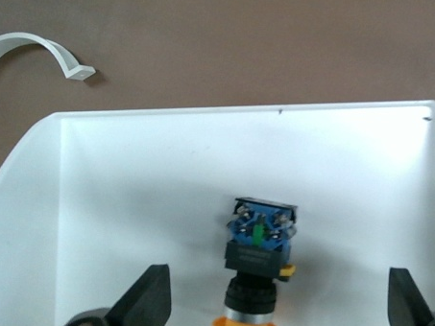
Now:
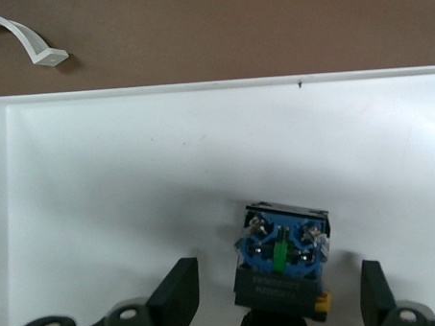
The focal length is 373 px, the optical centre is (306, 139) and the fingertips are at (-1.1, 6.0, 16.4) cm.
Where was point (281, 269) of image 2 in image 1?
[258, 244]
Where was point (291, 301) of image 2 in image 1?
[264, 266]
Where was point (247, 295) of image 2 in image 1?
[233, 261]
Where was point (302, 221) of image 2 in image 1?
[274, 210]
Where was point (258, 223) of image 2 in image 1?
[244, 211]
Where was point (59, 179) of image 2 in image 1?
[99, 177]
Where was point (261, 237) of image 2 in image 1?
[245, 220]
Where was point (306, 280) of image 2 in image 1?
[275, 252]
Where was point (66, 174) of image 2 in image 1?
[105, 173]
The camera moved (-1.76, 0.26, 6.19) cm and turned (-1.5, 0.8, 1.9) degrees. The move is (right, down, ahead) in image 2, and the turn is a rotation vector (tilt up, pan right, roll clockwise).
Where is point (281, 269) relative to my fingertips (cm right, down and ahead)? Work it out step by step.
Same point in image 1: (258, 244)
Lens distortion: small
Corrected for the turn = (258, 244) rotated by (1.5, -0.8, -1.9) degrees = (256, 235)
Disparity in y = 235 − 269 = -34 px
Pixels from centre = 235 − 139 = 96 px
Depth = (focal length × move down − pixels from centre × move ahead) / disparity = (373 × 0.26 − 96 × 6.19) / (-34) = (96.98 − 594.24) / (-34) = -497.26 / (-34) = 14.6 cm
Right of the camera = (x − centre x) × depth / focal length = (281 − 306) × 14.6 / 373 = -1.0 cm
Down from the camera = (y − centre y) × depth / focal length = (269 − 139) × 14.6 / 373 = 5.1 cm
Offset = (right, down, depth) − fingertips = (-1.0, 5.1, 14.6) − (-1.1, 6.0, 16.4) = (0.1, -0.9, -1.8) cm
Is that point where the fingertips would close? maybe
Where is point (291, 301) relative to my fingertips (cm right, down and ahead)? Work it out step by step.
Same point in image 1: (264, 266)
Lens distortion: small
Corrected for the turn = (264, 266) rotated by (1.5, -0.8, -1.9) degrees = (263, 257)
Disparity in y = 257 − 301 = -44 px
Pixels from centre = 257 − 139 = 118 px
Depth = (focal length × move down − pixels from centre × move ahead) / disparity = (373 × 0.26 − 118 × 6.19) / (-44) = (96.98 − 730.42) / (-44) = -633.44 / (-44) = 14.4 cm
Right of the camera = (x − centre x) × depth / focal length = (291 − 306) × 14.4 / 373 = -0.6 cm
Down from the camera = (y − centre y) × depth / focal length = (301 − 139) × 14.4 / 373 = 6.3 cm
Offset = (right, down, depth) − fingertips = (-0.6, 6.3, 14.4) − (-1.1, 6.0, 16.4) = (0.5, 0.3, -2.0) cm
Is that point where the fingertips would close? yes
